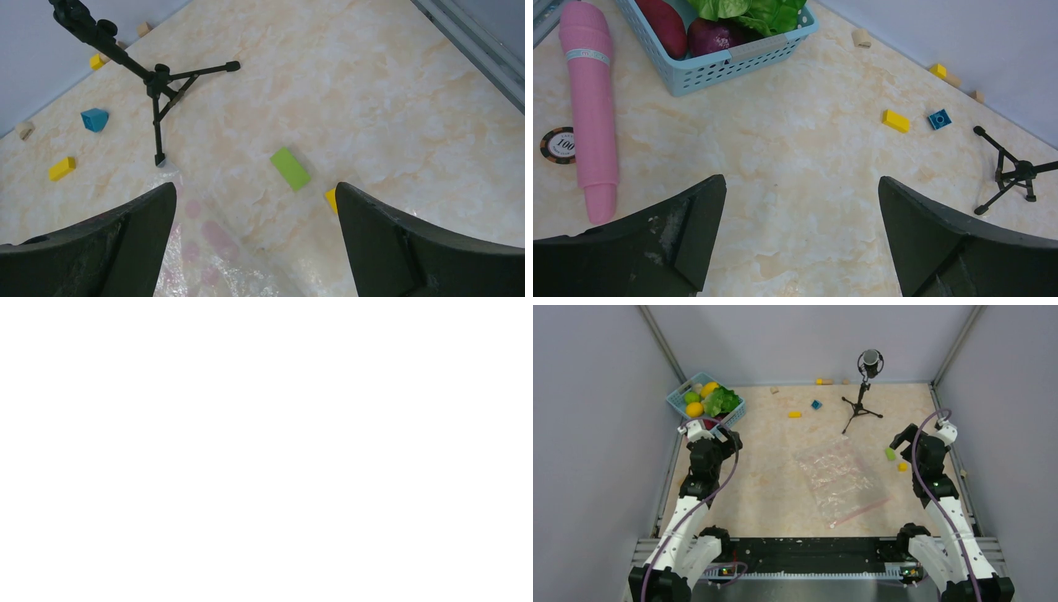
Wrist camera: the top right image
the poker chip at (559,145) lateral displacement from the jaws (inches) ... left: 9.6
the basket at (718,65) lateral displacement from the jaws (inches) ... left: 3.7
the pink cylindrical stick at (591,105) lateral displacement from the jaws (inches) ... left: 8.2
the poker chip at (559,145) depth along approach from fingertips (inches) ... 3.6
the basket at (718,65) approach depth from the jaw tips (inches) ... 7.5
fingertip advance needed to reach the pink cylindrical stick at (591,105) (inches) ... 4.8
